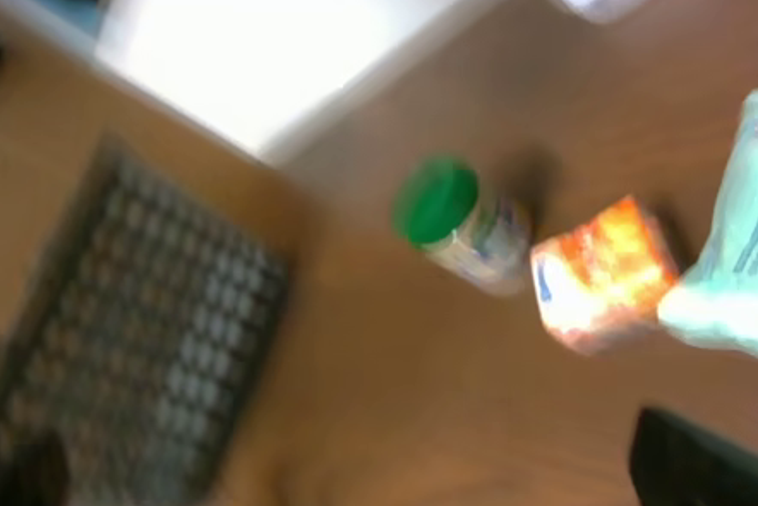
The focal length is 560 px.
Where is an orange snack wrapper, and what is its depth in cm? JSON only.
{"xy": [604, 270], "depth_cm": 29.5}
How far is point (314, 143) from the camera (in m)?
0.893
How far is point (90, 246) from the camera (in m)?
0.568
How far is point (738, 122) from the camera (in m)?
0.300
